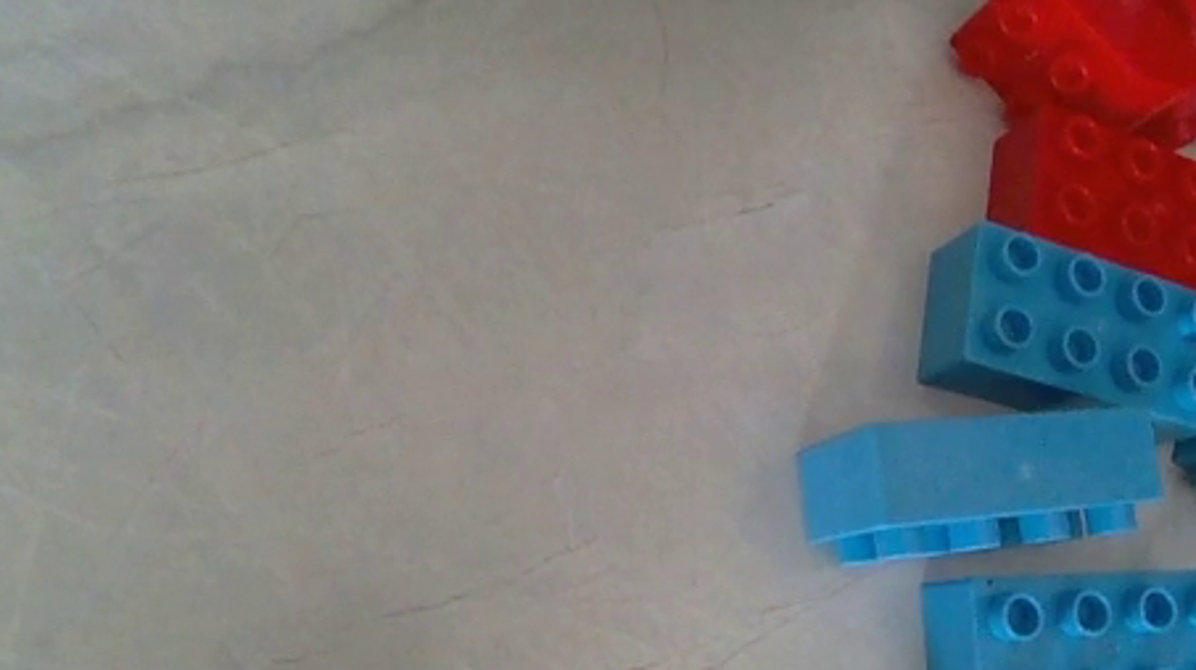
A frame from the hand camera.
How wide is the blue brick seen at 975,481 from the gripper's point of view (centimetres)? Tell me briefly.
Side to side, the width of the blue brick seen at 975,481 is about 2.5cm.
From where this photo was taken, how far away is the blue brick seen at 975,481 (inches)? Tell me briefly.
The blue brick seen at 975,481 is at a depth of 7.5in.
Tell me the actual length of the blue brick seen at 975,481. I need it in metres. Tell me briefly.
Physically, the blue brick seen at 975,481 is about 0.070m in length.
